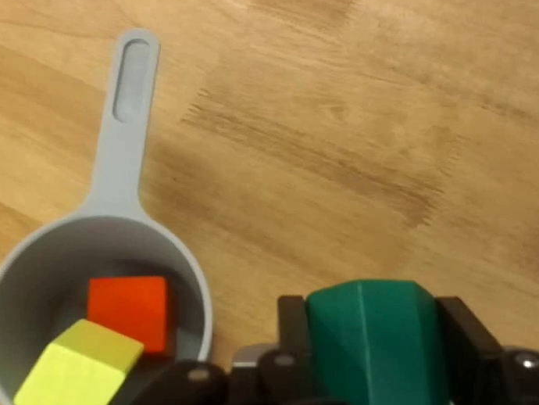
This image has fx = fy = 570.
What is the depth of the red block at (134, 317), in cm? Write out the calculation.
Real size ≈ 3.6 cm
Endpoints: (87, 317), (172, 317)
Size in the image = 172 - 87 = 85 px
Depth = focal length · real size / size in the image = 570 · 3.6 / 85 = 24.1 cm
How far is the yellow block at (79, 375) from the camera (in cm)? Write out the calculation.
Real size ≈ 2.8 cm
Endpoints: (43, 352), (112, 396)
Size in the image = √((112 - 43)² + (396 - 352)²) = 82 px
Depth = focal length · real size / size in the image = 570 · 2.8 / 82 = 19.5 cm
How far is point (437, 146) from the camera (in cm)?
29.1
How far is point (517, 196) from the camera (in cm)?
28.4
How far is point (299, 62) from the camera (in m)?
0.303
